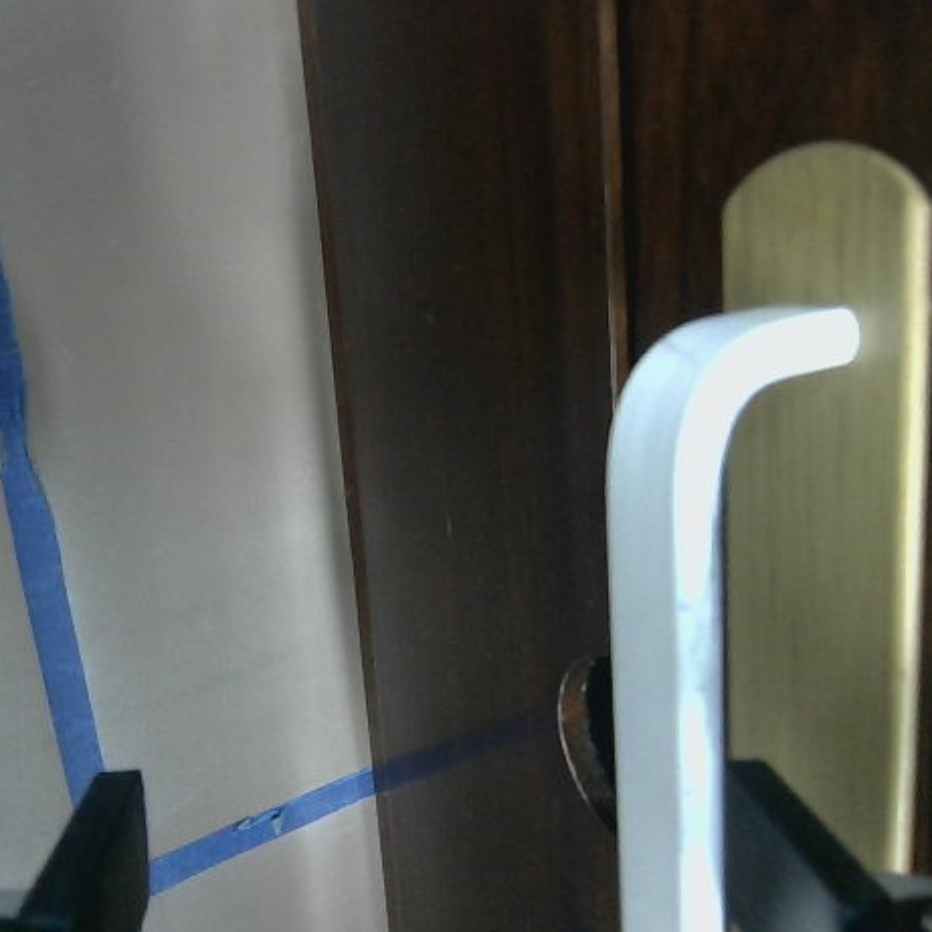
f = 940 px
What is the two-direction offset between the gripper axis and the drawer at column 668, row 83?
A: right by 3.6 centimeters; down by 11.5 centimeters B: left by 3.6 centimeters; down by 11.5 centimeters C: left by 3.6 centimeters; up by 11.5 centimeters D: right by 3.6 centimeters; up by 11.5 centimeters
D
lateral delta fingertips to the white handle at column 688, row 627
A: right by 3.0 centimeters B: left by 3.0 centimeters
A
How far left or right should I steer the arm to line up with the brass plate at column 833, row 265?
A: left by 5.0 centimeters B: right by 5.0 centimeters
B
